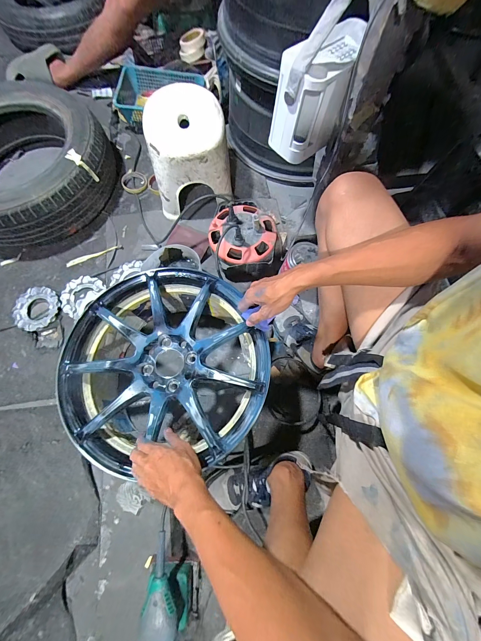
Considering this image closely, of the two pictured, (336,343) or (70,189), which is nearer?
(336,343)

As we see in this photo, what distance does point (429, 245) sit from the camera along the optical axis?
0.34 meters

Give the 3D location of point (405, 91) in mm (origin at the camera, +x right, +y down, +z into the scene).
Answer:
(507, -704, 780)

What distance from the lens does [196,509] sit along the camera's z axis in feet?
1.06

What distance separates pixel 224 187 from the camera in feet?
2.56

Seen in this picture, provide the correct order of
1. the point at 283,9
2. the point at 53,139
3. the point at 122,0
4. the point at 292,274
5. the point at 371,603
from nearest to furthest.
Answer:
the point at 371,603
the point at 292,274
the point at 283,9
the point at 122,0
the point at 53,139

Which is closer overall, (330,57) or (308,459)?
(330,57)

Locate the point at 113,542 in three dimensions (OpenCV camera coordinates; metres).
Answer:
(-0.300, 0.525, 0.600)

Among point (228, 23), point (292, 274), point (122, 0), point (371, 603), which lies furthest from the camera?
point (122, 0)

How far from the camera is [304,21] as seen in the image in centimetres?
55.3

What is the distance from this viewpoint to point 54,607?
0.56 metres

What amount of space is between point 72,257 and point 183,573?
903 millimetres

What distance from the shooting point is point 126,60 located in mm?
1042

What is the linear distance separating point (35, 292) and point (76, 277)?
0.385 ft

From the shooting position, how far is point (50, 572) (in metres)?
0.58

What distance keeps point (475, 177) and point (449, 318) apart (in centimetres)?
39.3

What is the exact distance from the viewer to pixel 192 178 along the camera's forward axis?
2.366 feet

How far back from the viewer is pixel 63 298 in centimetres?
76.1

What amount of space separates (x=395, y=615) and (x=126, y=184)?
3.697ft

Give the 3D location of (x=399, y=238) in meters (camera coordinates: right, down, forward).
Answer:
(0.230, -0.118, 0.365)

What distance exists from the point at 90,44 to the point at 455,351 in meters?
1.35

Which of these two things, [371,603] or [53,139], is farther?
[53,139]

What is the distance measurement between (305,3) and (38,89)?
0.80 metres
